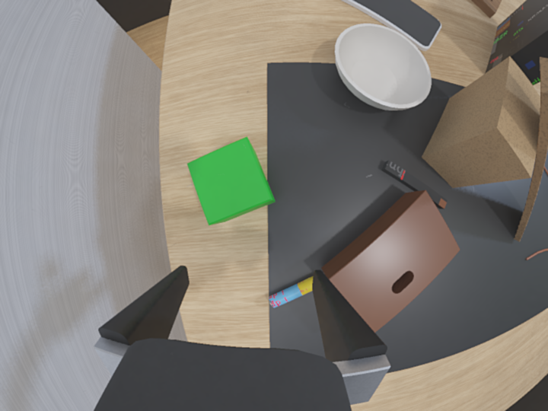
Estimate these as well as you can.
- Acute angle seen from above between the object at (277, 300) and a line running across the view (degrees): 27 degrees
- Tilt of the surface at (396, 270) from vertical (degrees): 90 degrees
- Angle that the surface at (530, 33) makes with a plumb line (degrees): 0 degrees
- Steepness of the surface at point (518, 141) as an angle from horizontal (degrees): 0 degrees
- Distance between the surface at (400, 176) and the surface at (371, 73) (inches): 4 inches
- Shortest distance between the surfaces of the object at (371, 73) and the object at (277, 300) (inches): 6 inches
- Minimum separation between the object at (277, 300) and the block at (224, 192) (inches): 3 inches
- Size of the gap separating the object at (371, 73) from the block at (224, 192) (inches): 3 inches
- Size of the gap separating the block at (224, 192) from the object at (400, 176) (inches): 4 inches
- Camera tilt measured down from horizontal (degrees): 87 degrees
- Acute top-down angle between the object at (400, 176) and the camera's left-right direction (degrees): 28 degrees
